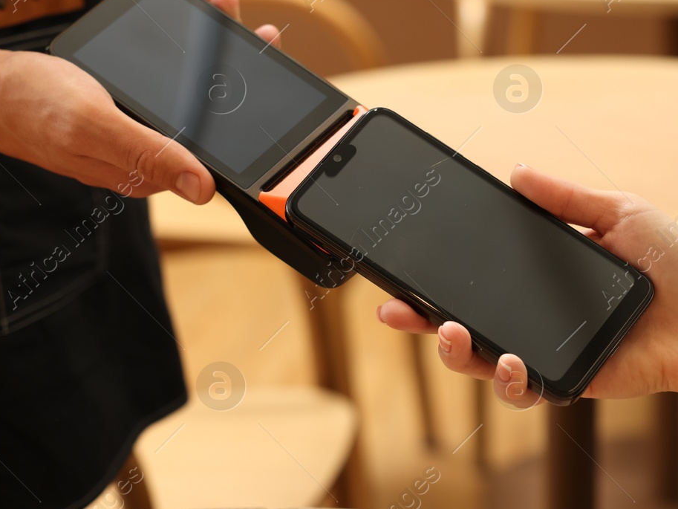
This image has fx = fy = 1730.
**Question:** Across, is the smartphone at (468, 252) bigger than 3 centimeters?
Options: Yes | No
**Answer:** Yes

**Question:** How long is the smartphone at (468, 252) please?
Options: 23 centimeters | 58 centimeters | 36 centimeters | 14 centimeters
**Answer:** 14 centimeters

